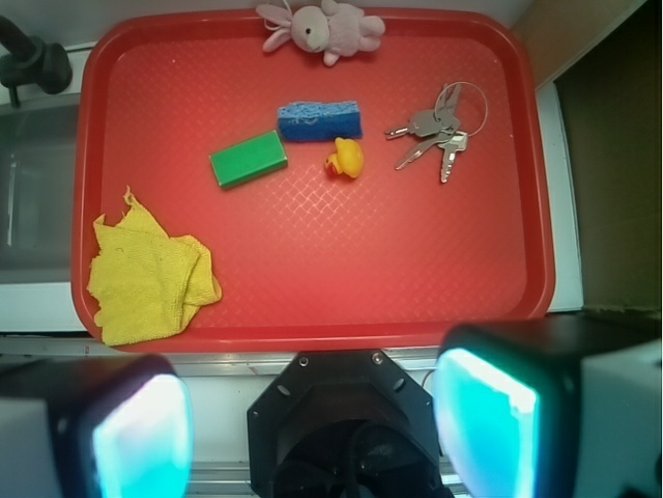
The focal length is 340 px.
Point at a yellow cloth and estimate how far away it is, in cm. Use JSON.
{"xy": [146, 272], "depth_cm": 27.6}
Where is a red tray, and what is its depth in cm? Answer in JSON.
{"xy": [414, 281], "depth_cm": 28.7}
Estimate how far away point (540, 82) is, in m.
0.288
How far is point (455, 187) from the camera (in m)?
0.295
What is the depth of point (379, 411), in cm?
21.5
